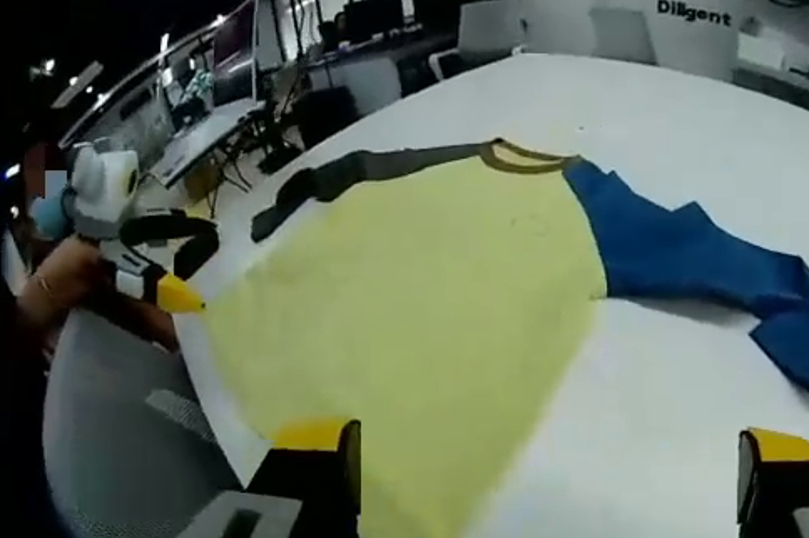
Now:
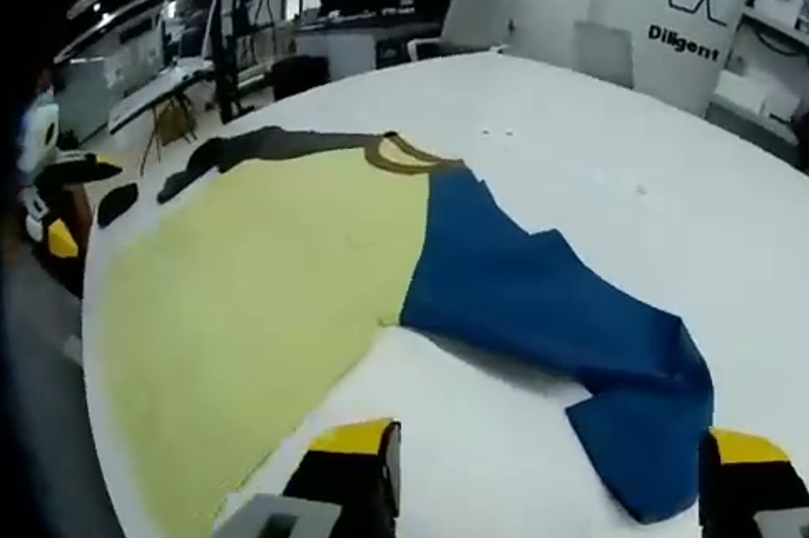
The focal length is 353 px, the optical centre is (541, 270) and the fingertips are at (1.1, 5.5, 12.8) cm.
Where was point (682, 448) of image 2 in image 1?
out of view
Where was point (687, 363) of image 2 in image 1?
out of view
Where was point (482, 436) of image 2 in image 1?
[704, 364]
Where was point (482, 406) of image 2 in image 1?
[695, 343]
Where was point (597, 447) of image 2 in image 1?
[779, 355]
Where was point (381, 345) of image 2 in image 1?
[600, 315]
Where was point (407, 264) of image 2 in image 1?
[587, 247]
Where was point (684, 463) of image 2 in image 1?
out of view
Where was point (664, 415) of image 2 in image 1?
out of view
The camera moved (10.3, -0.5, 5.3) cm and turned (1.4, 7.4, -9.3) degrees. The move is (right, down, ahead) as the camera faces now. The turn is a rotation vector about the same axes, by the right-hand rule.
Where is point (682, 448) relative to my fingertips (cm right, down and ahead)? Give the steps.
Same point in image 1: out of view, so can't triangulate
Estimated depth ~ 17.2 cm
Right of the camera ~ 8.1 cm
Down from the camera ~ 10.2 cm
Offset = (right, down, depth) - fingertips = (8.1, 10.2, 17.2) - (1.1, 5.5, 12.8) = (7.0, 4.7, 4.4) cm
Between the fingers? no
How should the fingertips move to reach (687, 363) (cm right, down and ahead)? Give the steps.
Same point in image 1: out of view, so can't triangulate
Estimated depth ~ 21.7 cm
Right of the camera ~ 9.8 cm
Down from the camera ~ 6.3 cm
Offset = (right, down, depth) - fingertips = (9.8, 6.3, 21.7) - (1.1, 5.5, 12.8) = (8.7, 0.8, 8.9) cm
Between the fingers? no
